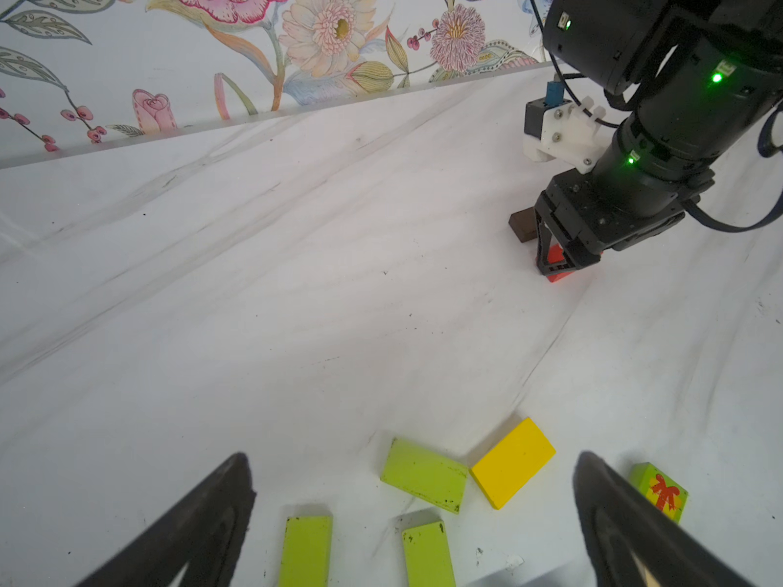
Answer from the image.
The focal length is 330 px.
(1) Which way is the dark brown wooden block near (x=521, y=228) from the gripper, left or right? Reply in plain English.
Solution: The dark brown wooden block near (x=521, y=228) lies to the gripper's right.
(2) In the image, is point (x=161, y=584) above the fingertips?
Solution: No.
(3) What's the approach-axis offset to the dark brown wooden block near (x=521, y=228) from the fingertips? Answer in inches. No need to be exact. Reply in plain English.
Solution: Ignoring sideways offset, the dark brown wooden block near (x=521, y=228) is ahead of the fingertips along the approach axis by 11 in.
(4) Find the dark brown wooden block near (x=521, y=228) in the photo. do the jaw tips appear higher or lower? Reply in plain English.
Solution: The jaw tips are lower in the photo.
